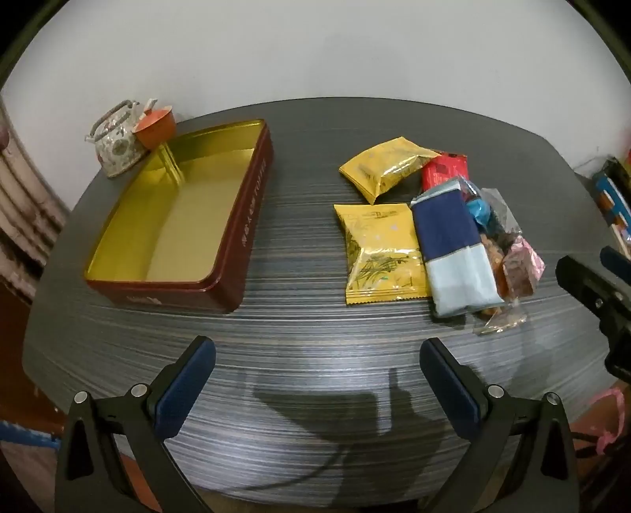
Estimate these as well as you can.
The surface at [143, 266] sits 21.4 centimeters from the camera.
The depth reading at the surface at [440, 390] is 7.9 centimeters.
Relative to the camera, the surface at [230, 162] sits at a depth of 29.3 centimeters.
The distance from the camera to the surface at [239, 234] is 18.3 centimeters.
